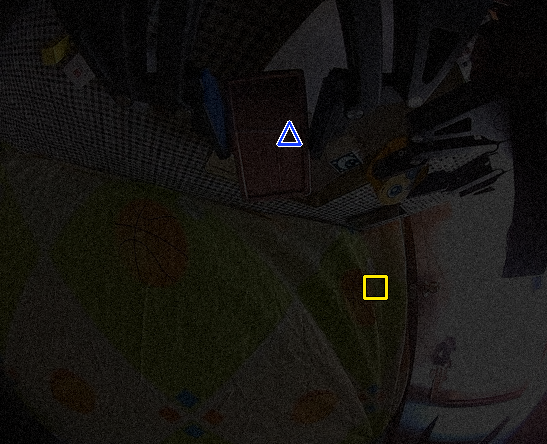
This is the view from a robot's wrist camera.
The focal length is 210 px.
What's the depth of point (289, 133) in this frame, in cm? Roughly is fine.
10 centimeters
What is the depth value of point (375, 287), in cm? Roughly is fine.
53 centimeters
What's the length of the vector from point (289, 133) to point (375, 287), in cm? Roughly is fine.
58 centimeters
